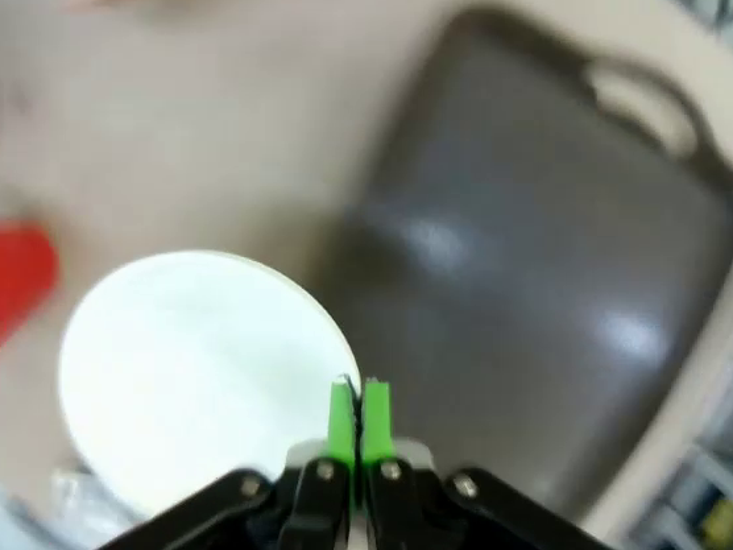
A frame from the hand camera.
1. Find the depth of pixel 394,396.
30.6cm
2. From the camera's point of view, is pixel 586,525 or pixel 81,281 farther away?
pixel 586,525
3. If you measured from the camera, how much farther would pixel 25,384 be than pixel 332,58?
4.5cm
